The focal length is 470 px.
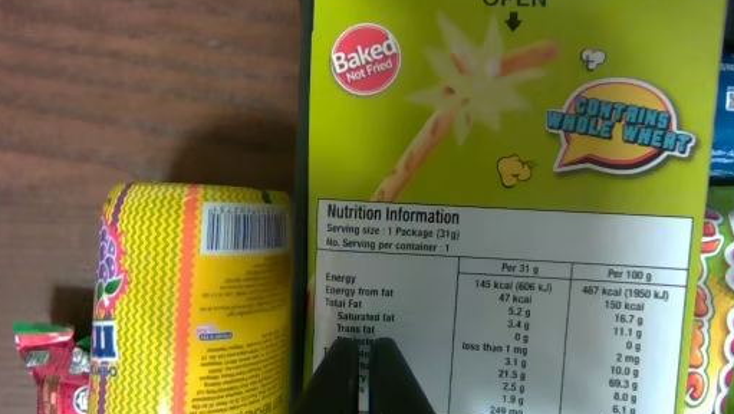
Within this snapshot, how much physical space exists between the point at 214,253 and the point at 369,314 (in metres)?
0.044

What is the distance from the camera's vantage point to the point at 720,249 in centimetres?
14.9

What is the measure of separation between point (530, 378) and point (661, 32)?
0.246 feet

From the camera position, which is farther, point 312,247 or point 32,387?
point 32,387

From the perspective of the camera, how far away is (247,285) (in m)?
0.121

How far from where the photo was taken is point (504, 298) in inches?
3.87

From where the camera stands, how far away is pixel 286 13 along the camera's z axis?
6.80 inches

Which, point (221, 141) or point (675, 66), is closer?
point (675, 66)

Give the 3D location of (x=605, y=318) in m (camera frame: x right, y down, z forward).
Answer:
(0.049, 0.023, 0.097)

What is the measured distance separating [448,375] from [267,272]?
0.054 metres

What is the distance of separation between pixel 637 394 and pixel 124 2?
0.197 m

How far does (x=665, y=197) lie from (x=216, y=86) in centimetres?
14.5

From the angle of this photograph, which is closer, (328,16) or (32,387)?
(328,16)

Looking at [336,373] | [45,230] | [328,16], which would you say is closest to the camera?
[336,373]

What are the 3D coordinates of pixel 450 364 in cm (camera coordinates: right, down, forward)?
(1.8, 3.3, 10.0)

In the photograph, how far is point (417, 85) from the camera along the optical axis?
9.6 cm

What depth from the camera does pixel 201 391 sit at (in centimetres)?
11.7

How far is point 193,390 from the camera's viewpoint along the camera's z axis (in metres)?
0.116

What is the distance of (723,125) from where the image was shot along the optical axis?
0.476ft

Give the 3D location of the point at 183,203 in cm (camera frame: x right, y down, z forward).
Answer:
(-4.6, -0.1, 11.6)

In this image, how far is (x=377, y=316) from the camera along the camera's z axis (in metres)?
0.101

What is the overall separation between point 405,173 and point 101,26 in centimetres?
13.8

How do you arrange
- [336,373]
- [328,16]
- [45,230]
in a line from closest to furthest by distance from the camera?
[336,373] < [328,16] < [45,230]
